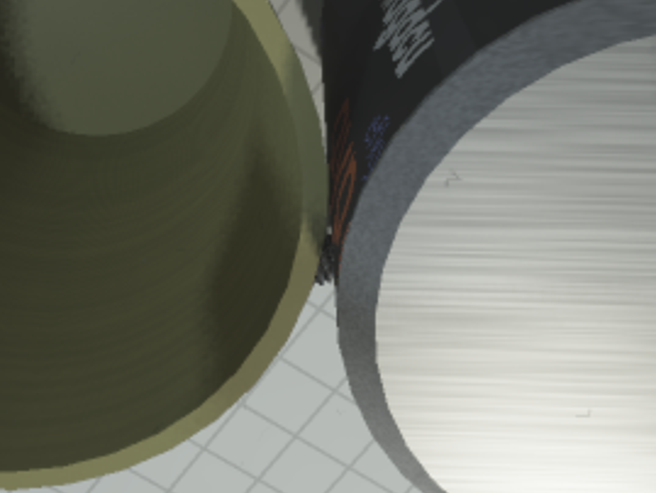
Of the spot at (620, 137) and the spot at (191, 245), the one in front from the camera's view is the spot at (620, 137).
The can located at (642, 211) appears at a camera distance of 118 millimetres.
The camera is separated from the spot at (342, 167) by 138 millimetres.
In camera coordinates, the spot at (169, 194) has a depth of 200 millimetres.
In camera coordinates, the spot at (513, 411) has a depth of 129 millimetres.
The segment joining the can located at (642, 211) and the spot at (620, 137) has a length of 9 millimetres.
The estimated distance from the spot at (342, 167) to the spot at (169, 194) is 69 millimetres.
